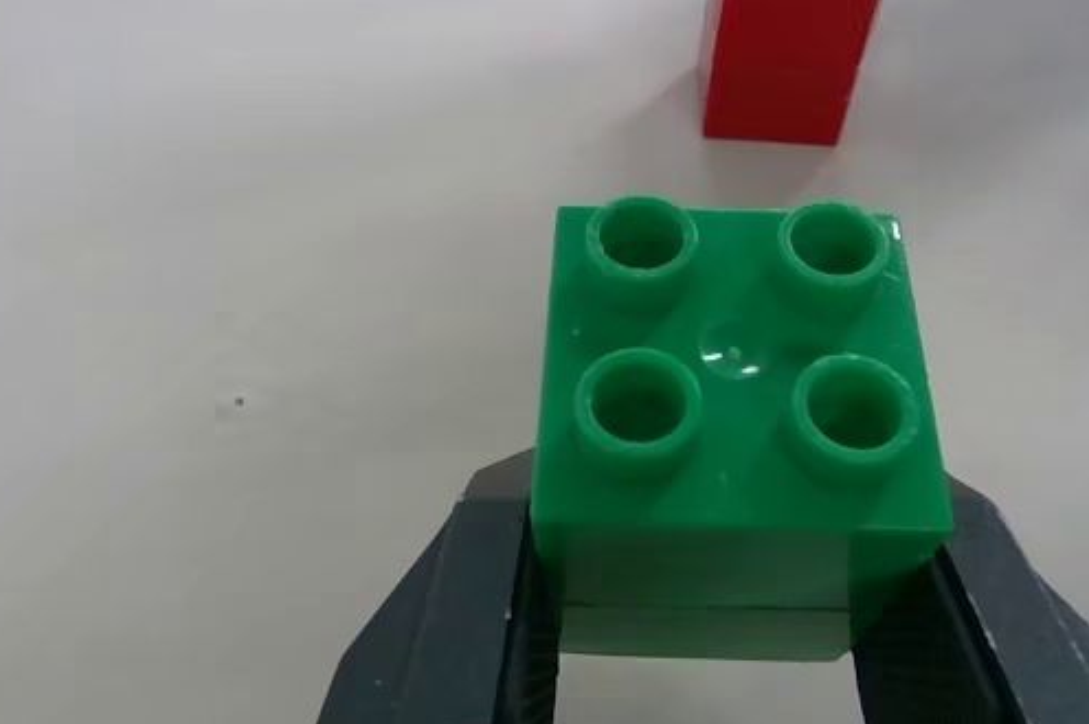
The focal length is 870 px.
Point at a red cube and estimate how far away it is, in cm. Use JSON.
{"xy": [791, 16], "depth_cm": 17.9}
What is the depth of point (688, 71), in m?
0.212
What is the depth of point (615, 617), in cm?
8.4
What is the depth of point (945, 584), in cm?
7.1
